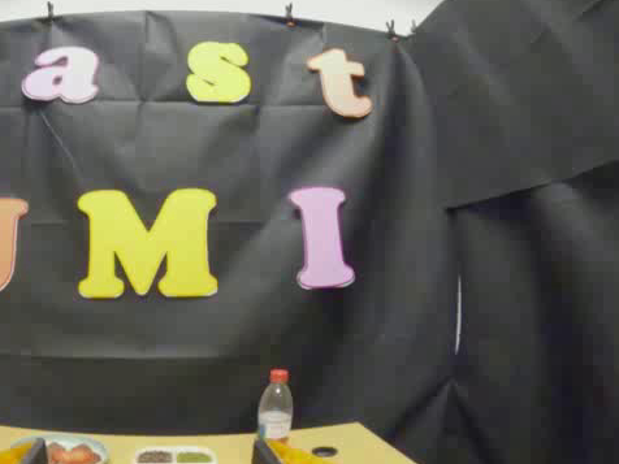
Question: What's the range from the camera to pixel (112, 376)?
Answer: 35.4 in.

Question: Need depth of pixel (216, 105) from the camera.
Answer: 45.3 in.

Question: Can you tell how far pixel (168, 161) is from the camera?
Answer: 42.1 in.

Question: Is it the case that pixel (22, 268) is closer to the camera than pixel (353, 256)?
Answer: Yes.

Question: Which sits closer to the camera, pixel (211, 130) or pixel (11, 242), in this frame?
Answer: Pixel (11, 242).

